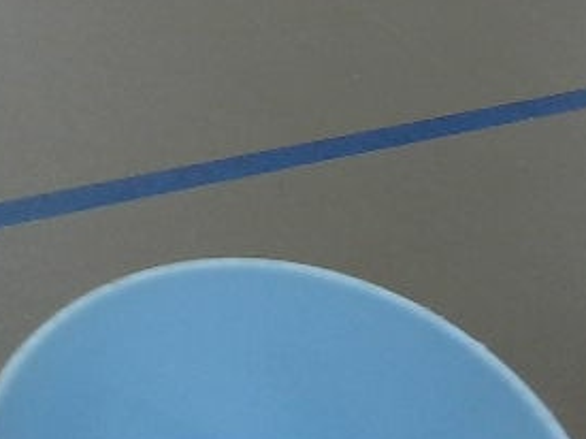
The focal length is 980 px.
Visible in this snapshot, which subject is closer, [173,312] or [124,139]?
[173,312]

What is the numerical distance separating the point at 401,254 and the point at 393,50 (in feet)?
0.398

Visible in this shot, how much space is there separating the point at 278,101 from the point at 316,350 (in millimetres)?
198

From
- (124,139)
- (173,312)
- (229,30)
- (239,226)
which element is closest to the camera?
(173,312)

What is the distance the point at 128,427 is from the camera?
15.7 cm

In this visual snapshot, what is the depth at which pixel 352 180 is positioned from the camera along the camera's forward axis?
31.7cm

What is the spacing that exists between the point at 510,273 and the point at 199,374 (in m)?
0.157

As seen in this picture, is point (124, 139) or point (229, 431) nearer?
point (229, 431)

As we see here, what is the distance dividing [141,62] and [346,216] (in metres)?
0.101

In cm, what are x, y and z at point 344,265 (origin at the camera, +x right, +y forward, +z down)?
(1.4, 28.5, 1.3)

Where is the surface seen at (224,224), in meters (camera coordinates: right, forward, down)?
(-0.020, 0.289, 0.002)

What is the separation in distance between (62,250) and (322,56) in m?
0.147

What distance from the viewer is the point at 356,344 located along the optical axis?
6.10 inches

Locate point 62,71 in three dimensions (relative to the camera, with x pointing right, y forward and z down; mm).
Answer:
(-81, 336, -52)

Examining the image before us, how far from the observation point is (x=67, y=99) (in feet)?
1.063

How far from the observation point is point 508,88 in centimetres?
37.8

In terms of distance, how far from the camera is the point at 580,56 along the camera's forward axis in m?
0.407

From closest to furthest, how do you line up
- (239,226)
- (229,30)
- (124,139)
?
(239,226), (124,139), (229,30)

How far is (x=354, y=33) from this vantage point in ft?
1.289

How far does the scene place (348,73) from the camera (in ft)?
1.203

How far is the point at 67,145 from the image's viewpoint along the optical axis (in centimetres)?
30.5

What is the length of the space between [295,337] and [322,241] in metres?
0.135

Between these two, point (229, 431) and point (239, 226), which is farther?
point (239, 226)
